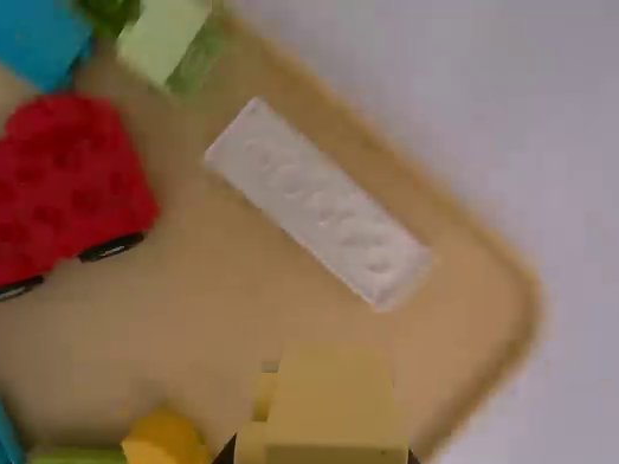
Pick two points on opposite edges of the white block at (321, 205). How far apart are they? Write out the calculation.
Actual span ≈ 3.4 cm
Edge pixels: (293, 239), (348, 175)
Apparent span = √((348 - 293)² + (239 - 175)²) = 84 px
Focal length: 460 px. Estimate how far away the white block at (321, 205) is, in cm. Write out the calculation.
Depth = focal length × actual span / apparent span = 460 × 3.4 / 84 = 18.6 cm
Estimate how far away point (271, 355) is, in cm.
20.9
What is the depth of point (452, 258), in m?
0.200
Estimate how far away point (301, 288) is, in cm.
20.4
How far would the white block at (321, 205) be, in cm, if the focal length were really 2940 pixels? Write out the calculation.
Depth = focal length × actual span / apparent span = 2940 × 3.4 / 84 = 119.0 cm
